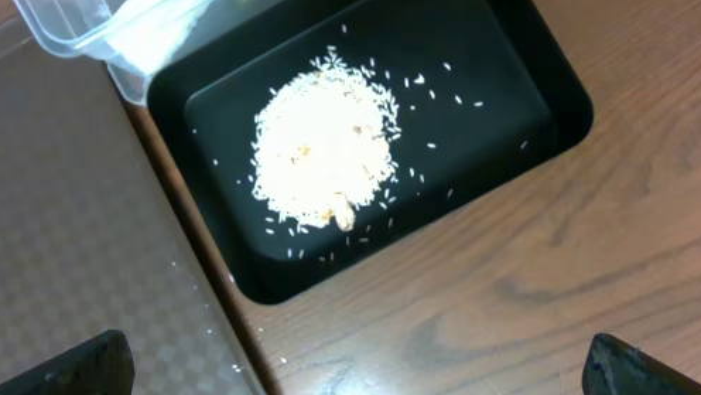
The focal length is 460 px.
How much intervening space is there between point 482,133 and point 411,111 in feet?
0.183

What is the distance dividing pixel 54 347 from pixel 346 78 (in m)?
0.314

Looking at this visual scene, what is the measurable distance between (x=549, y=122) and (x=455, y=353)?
0.608 ft

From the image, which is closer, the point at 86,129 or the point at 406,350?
the point at 406,350

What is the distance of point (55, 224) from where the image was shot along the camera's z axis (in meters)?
0.366

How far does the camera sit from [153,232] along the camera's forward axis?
0.360m

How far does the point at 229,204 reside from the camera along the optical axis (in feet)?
1.168

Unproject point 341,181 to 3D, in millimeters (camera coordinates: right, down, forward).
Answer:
(-7, -12, 349)

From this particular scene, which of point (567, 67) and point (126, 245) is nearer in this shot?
point (567, 67)

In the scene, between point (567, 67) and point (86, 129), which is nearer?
point (567, 67)

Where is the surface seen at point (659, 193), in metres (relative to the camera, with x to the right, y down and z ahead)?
(0.227, -0.003, 0.334)

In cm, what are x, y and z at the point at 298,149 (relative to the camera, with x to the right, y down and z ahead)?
(-4.0, -3.7, 35.3)

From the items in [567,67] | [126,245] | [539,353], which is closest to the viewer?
[567,67]

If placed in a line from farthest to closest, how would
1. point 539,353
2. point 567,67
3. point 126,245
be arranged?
point 126,245 → point 539,353 → point 567,67

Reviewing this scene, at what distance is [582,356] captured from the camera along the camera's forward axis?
331 millimetres

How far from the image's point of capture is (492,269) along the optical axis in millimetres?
340

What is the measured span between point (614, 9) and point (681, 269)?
0.655 ft

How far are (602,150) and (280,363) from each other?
0.290 metres

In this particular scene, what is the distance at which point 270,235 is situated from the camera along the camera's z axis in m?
0.353

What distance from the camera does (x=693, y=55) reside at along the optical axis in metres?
0.338

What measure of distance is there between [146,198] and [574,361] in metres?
0.348

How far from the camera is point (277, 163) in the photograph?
354 millimetres

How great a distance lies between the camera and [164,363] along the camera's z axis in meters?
0.354
